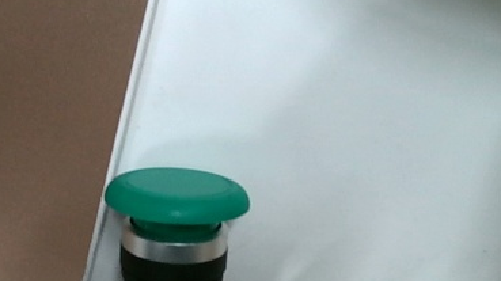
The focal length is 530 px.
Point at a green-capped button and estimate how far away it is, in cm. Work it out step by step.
Location: (162, 197)
Opposite edges: (107, 202), (249, 202)
Apparent size = 249 − 107 = 142 px
Actual size ≈ 3.7 cm
Depth = focal length × actual size / apparent size = 530 × 3.7 / 142 = 13.8 cm
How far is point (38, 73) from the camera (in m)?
0.235
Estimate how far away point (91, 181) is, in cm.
24.3
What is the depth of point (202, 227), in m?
0.136
